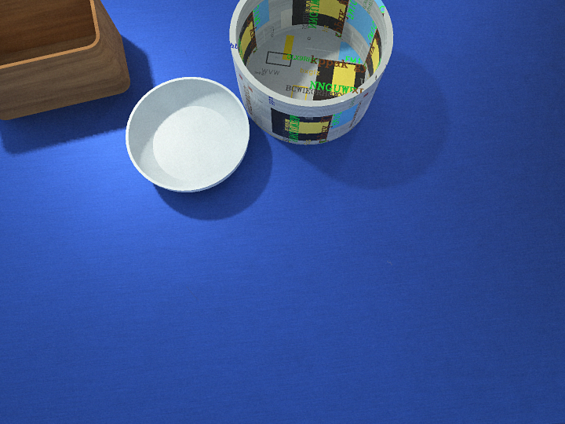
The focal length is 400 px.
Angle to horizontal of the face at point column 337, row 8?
90°
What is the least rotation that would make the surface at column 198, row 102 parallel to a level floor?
35°
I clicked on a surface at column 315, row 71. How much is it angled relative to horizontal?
0°
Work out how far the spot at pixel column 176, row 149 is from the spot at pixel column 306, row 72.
0.14 metres
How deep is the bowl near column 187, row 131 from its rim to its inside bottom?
0.02 metres
